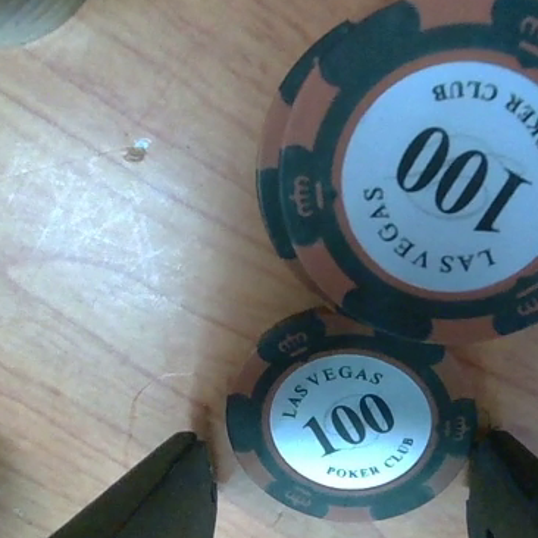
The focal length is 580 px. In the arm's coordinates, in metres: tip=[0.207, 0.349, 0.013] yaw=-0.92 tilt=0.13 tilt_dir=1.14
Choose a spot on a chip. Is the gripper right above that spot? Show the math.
Chip: at (353, 418)
Spot straight below the gripper: (339, 460)
Error right in the image ≈ 0.002 m
Error up in the image ≈ 0.010 m
Image right, in the arm's axes = (cos(yaw), sin(yaw)) = (cos(-0.92), sin(-0.92)) = (0.606, -0.796)
Image up, in the arm's axes = (-sin(yaw), cos(yaw)) = (0.796, 0.606)
Move = error right × image right + error up × image up = 0.002 × (0.606, -0.796) + 0.010 × (0.796, 0.606) = (0.009, 0.004) m
New position = tip + move = (0.207, 0.349) + (0.009, 0.004) = (0.216, 0.353) m
Distance to move = √(0.009² + 0.004²) = 0.010 m
Lined up (within 0.02 m)? 0.010 < 0.02, so yes
